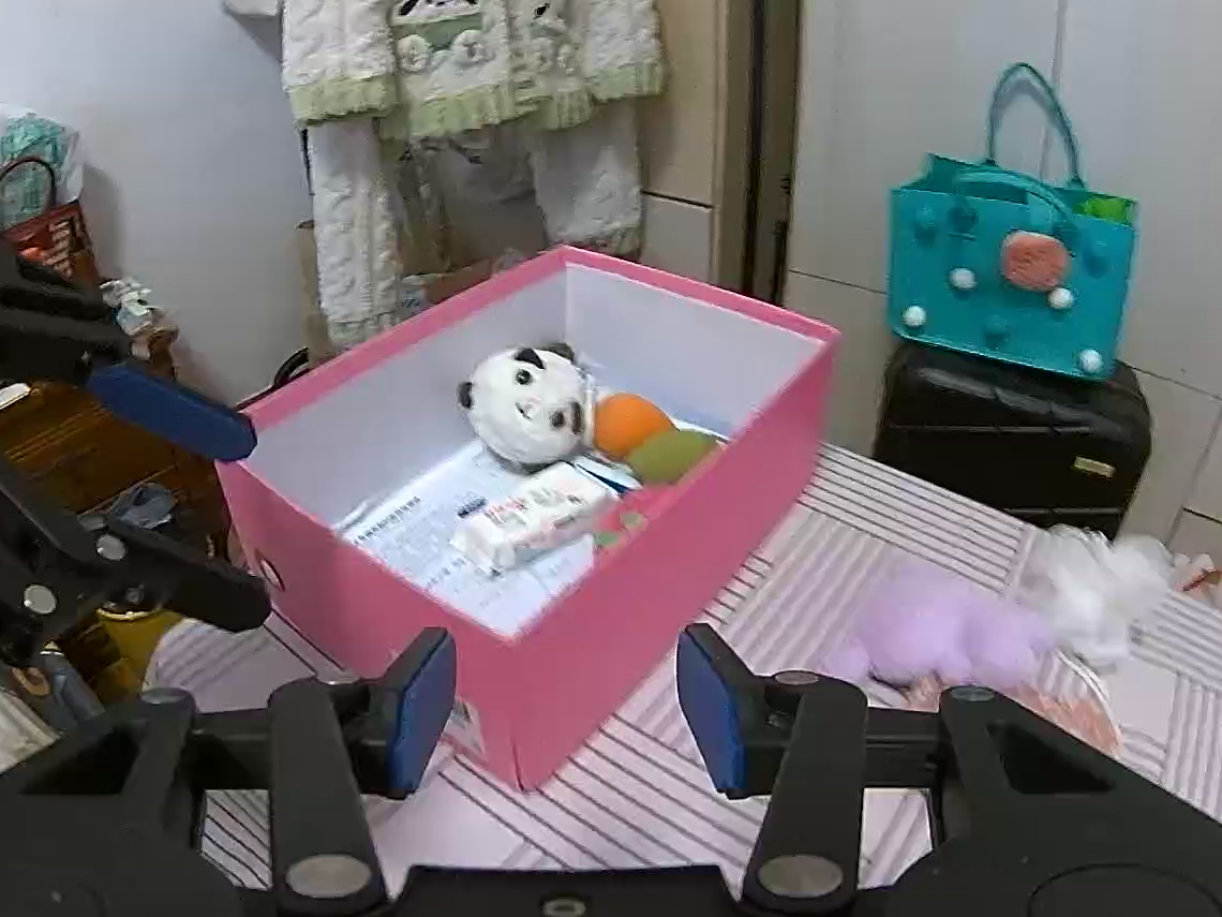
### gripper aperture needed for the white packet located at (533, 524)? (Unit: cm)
4.3 cm, roughly.

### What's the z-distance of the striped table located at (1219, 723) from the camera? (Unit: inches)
Estimated at 12.5 in.

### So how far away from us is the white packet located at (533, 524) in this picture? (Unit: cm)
Maybe 44.2 cm.

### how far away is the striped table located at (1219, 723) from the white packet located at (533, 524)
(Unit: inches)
Somewhere around 16.5 in.

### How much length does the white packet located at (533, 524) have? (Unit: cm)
My estimate is 8.9 cm.

